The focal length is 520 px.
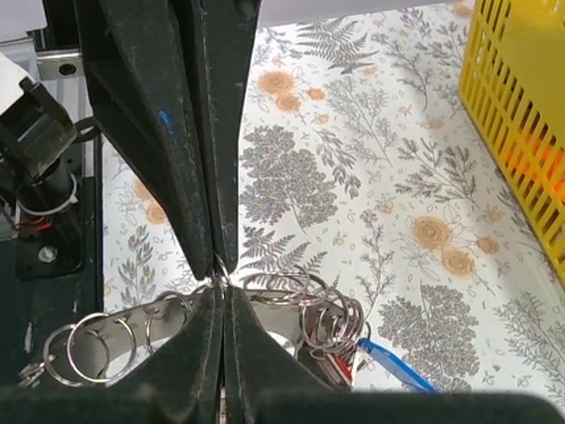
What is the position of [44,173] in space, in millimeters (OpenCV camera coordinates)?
(-234, -39, 489)

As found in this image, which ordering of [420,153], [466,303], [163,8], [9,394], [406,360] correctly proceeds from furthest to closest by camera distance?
1. [420,153]
2. [466,303]
3. [406,360]
4. [163,8]
5. [9,394]

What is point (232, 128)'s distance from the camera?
14.8 centimetres

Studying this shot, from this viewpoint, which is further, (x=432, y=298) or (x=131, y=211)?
(x=131, y=211)

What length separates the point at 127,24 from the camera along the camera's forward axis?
4.94 inches

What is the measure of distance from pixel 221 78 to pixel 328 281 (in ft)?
1.263

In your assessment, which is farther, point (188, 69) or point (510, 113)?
point (510, 113)

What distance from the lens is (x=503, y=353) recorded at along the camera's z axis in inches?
18.49

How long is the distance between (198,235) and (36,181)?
1.303 feet

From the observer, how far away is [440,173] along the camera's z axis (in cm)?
59.1

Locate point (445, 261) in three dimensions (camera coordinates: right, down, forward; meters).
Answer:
(0.159, 0.049, 0.524)

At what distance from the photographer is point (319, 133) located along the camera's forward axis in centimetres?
62.5

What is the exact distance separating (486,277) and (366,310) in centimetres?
12.3

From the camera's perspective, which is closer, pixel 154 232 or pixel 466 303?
pixel 466 303

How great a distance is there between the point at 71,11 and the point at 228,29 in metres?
0.067

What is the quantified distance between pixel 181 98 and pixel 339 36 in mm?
643

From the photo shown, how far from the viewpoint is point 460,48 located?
0.721 meters

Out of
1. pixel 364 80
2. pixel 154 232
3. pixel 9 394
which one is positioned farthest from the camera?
pixel 364 80

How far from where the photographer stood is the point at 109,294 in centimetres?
49.3

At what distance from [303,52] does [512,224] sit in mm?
349

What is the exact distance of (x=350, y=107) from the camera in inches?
25.69

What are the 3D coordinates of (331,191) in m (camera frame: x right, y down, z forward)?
(0.052, -0.022, 0.573)

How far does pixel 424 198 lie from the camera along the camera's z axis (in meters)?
0.571
